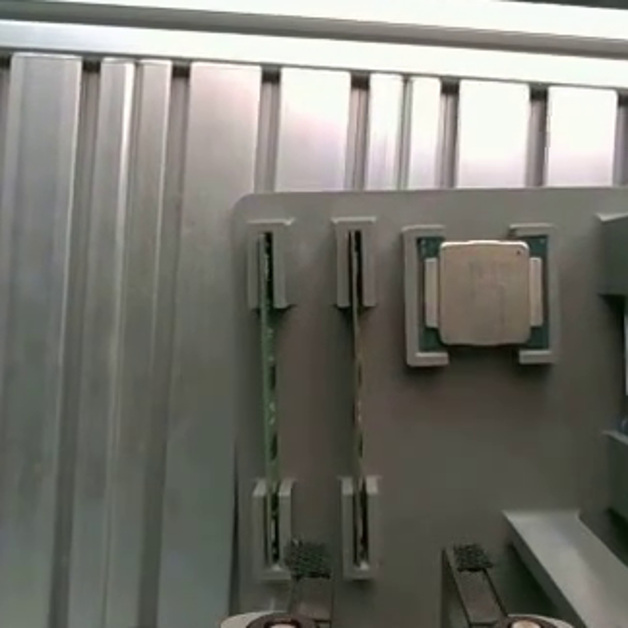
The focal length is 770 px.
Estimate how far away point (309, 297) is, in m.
0.33
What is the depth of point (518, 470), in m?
0.33
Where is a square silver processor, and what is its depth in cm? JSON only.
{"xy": [483, 301], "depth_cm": 31.6}
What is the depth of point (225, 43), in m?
0.34
